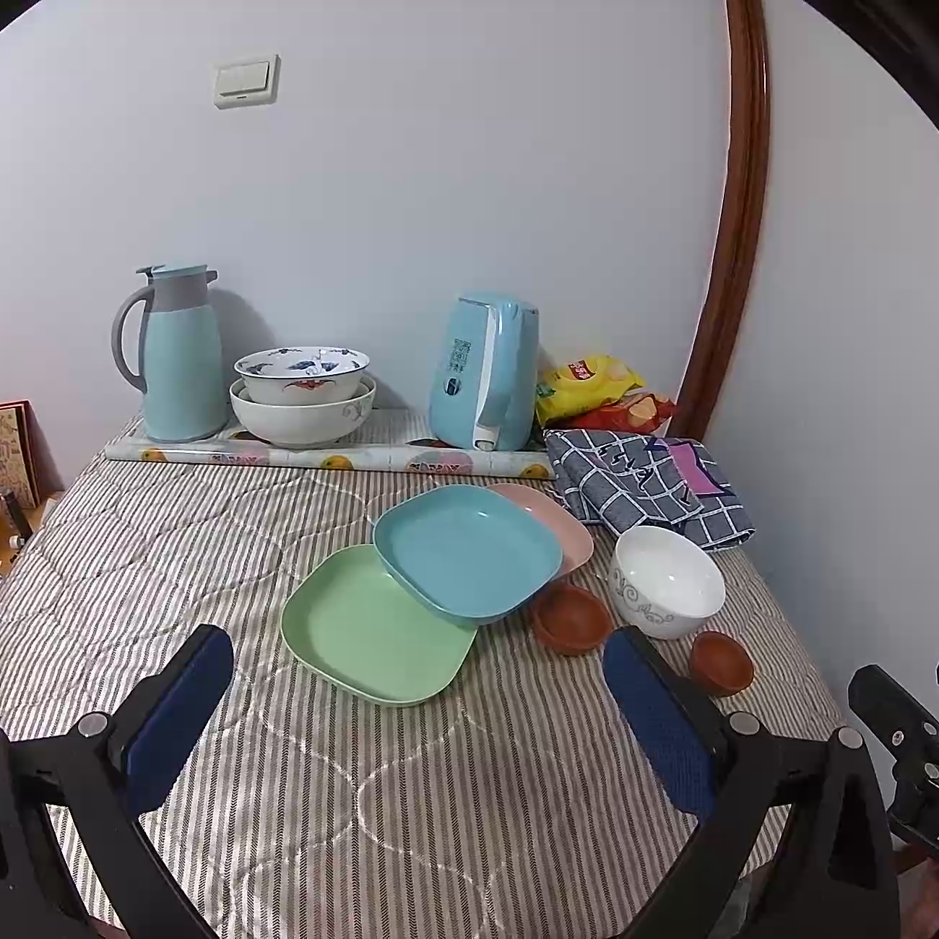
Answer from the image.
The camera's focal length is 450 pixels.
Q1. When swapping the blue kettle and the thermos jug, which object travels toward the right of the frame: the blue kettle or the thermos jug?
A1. the thermos jug

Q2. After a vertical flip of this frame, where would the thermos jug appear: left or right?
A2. left

